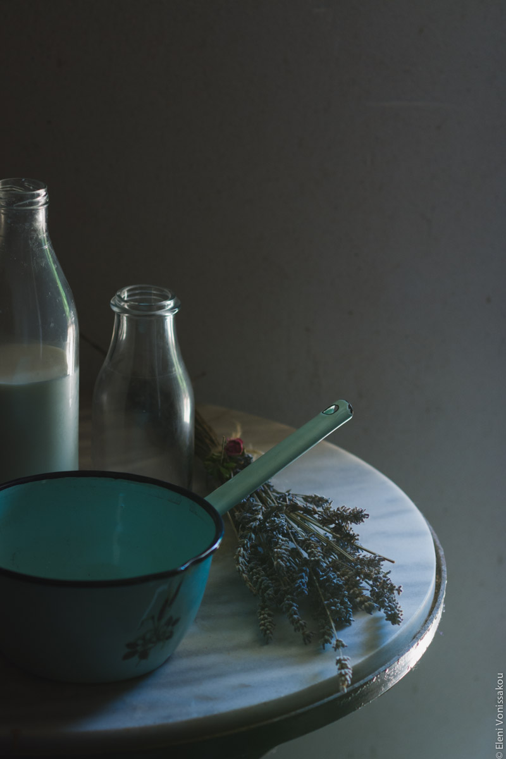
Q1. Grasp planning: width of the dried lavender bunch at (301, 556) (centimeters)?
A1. approximately 9.9 centimeters

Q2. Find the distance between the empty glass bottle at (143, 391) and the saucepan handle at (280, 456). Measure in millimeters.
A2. approximately 152 millimeters

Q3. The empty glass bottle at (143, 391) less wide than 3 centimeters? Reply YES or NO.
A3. NO

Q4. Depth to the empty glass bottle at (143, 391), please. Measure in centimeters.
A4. approximately 87.5 centimeters

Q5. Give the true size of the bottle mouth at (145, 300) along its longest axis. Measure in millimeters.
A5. approximately 54 millimeters

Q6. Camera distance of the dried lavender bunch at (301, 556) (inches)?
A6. approximately 30.7 inches

